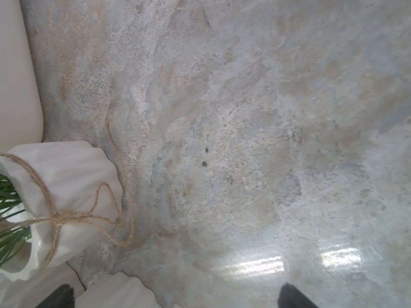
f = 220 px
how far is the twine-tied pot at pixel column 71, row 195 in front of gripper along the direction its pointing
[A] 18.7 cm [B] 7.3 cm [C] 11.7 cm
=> B
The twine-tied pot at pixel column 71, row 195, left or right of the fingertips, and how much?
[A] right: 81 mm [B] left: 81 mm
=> B
